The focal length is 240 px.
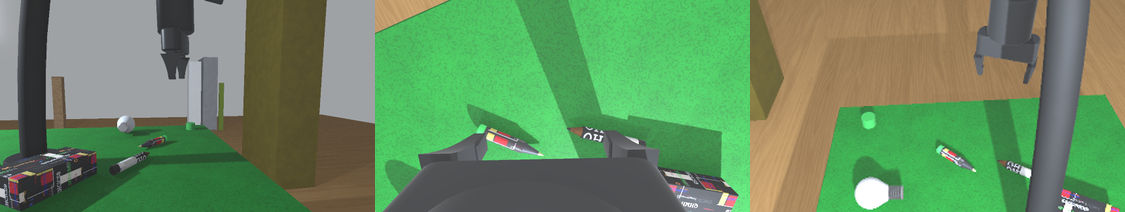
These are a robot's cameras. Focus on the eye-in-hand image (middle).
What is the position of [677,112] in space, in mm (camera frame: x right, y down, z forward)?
(153, 8, 326)

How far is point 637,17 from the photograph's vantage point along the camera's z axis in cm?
29.2

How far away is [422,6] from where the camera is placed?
865 mm

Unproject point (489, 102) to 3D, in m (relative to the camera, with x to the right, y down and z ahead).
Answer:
(-0.100, -0.005, 0.330)

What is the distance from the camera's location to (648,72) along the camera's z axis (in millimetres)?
312

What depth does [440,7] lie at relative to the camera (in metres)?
0.29

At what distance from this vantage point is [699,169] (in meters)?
0.35

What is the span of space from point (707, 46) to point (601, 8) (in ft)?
0.45

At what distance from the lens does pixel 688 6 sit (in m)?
0.29

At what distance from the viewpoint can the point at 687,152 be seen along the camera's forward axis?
0.34 meters

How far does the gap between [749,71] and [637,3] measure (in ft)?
0.54

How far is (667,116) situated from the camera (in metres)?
0.33

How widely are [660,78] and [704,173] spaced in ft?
0.52

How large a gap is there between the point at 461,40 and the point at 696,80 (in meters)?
0.30

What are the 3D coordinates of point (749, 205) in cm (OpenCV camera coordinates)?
(27.7, 14.7, 36.7)

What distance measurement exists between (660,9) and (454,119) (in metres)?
0.30

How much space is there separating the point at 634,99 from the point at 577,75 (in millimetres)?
82

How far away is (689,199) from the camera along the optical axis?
1.052ft
